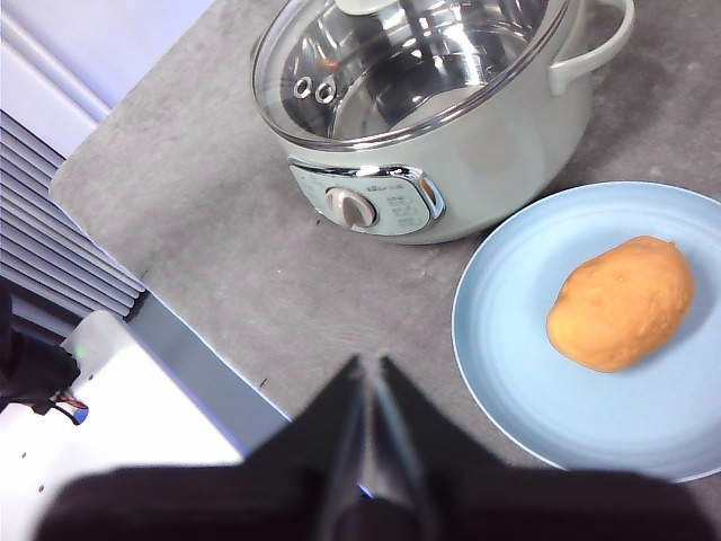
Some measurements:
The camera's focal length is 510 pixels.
Depth of pixel column 141, row 67 from the viewer?
1. 0.925 metres
2. 1.328 metres
2
Camera distance of pixel column 35, row 92?
1. 0.761 metres
2. 1.253 metres
3. 0.462 metres
2
Report the point-to-point distance between pixel column 141, row 67 and pixel column 495, row 187.
1. 2.752 metres
2. 1.279 metres
3. 5.922 metres
4. 12.743 metres
2
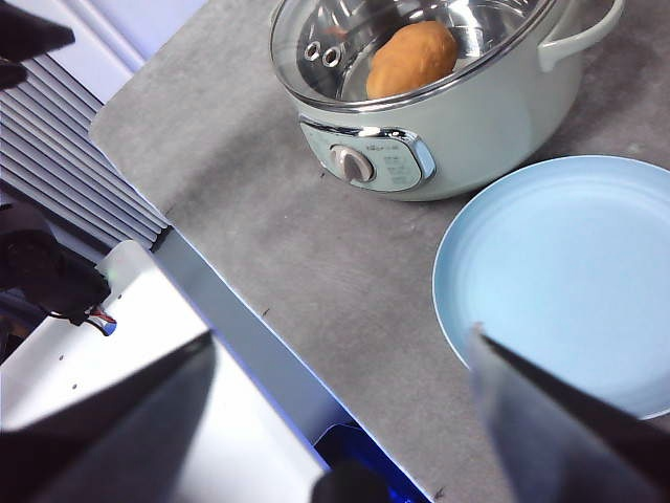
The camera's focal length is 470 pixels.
Depth of pixel column 454, row 189 from the viewer?
1. 0.649 metres
2. 1.074 metres
3. 0.392 metres
4. 1.779 metres
3
Camera distance of pixel column 628, row 150?
1. 0.612 metres
2. 0.381 metres
2
Report the point-to-point distance between pixel column 454, row 189 and pixel column 153, row 238.
1. 1.540 metres
2. 2.157 metres
3. 3.020 metres
1
